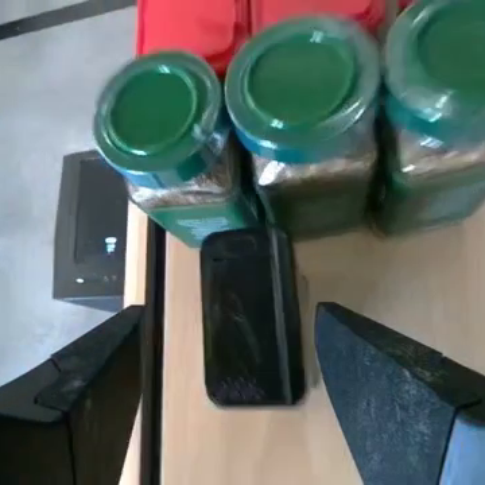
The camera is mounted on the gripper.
To be level with the black tin located at <252, 315>, the gripper must still advance 2.5 cm.
To be in line with the black tin located at <252, 315>, the fingertips should slide 0.8 cm right.
